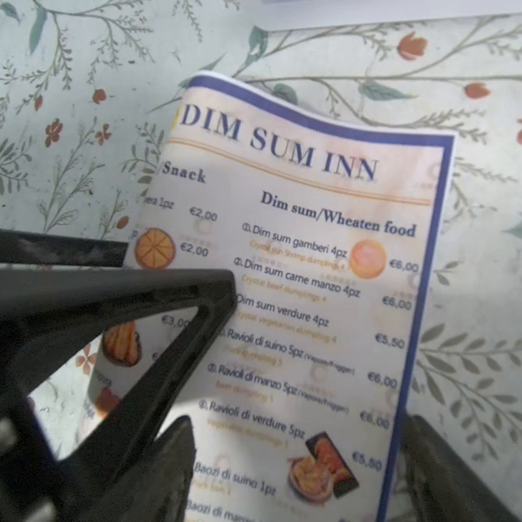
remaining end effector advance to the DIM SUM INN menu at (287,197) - 5.9 cm
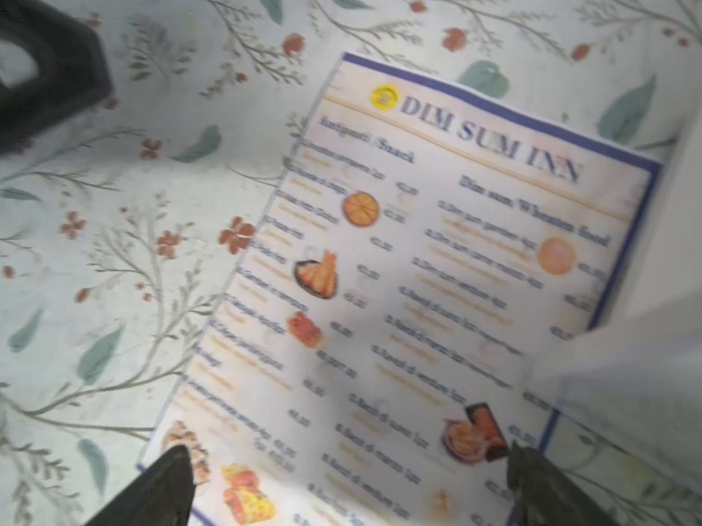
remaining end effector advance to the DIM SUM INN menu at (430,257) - 7.0 cm
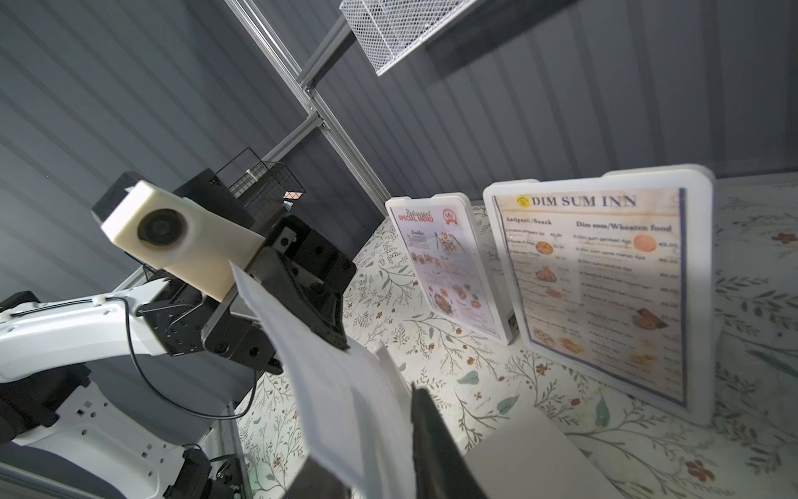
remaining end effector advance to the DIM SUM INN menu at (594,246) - 15.5 cm
